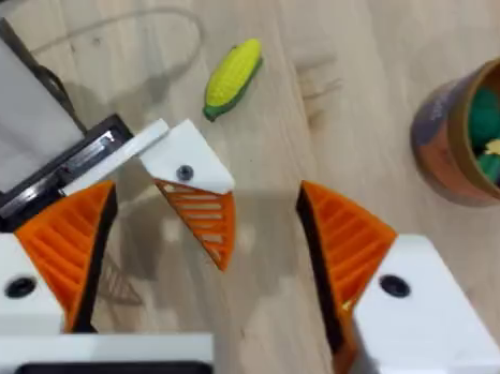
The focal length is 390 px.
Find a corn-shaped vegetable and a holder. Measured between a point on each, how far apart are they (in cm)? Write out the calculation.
Corn-shaped vegetable: pixel (233, 74), depth ≈ 38.9 cm
Holder: pixel (453, 145), depth ≈ 34.4 cm
Difference across the image ≈ 20.4 cm
Depth difference = 38.9 - 34.4 = 4.5 cm
Total distance = √(difference across the image² + depth difference²) = √(20.4² + 4.5²) = 20.9 cm
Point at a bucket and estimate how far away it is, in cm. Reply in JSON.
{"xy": [483, 128], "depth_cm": 36.9}
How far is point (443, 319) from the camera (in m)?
0.105
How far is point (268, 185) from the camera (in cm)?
42.3
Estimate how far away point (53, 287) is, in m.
0.120
